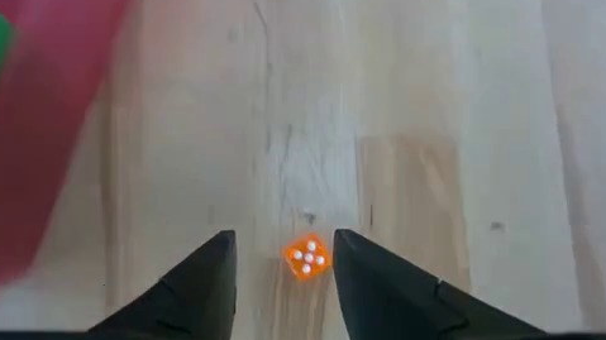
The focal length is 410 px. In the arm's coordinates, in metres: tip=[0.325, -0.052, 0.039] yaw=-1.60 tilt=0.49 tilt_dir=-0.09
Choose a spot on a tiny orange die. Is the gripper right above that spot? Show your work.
Tiny orange die: at (306, 255)
Spot straight below the gripper: (272, 239)
Offset right in the picture ≈ 0.013 m
Offset up in the picture ≈ -0.006 m
Picture right, in the arm's axes = (cos(yaw), sin(yaw)) = (cos(-1.60), sin(-1.60)) = (-0.029, -1.000)
Picture up, in the arm's axes = (-sin(yaw), cos(yaw)) = (1.000, -0.029)
Move = offset right × picture right + offset up × picture up = 0.013 × (-0.029, -1.000) + (-0.006) × (1.000, -0.029) = (-0.006, -0.013) m
Goal = tip + move = (0.325, -0.052) + (-0.006, -0.013) = (0.319, -0.065) m
Distance to move = √((-0.006)² + (-0.013)²) = 0.014 m
Lined up (within 0.02 m)? 0.014 < 0.02, so yes
